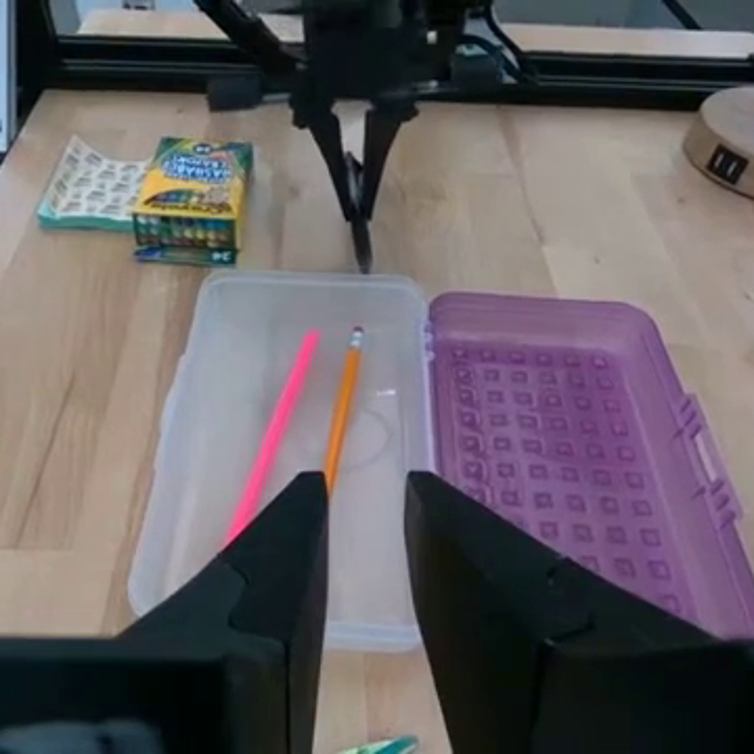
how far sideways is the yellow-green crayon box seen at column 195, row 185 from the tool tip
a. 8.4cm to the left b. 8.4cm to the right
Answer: a.
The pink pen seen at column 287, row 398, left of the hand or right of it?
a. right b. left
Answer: b.
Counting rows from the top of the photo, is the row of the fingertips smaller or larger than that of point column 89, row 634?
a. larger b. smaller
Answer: b.
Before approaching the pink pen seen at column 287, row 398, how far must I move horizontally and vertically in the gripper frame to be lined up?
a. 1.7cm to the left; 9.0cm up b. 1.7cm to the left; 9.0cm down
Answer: b.
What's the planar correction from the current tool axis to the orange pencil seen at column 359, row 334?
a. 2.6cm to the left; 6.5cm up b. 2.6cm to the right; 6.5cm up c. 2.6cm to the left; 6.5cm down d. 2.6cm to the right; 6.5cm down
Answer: d.
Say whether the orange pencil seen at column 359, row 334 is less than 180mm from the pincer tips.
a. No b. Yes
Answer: a.
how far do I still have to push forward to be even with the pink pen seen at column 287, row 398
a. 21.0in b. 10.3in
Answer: b.
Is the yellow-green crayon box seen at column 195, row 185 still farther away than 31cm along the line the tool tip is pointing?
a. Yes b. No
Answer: a.
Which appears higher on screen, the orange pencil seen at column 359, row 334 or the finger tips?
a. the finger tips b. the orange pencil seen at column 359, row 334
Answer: b.
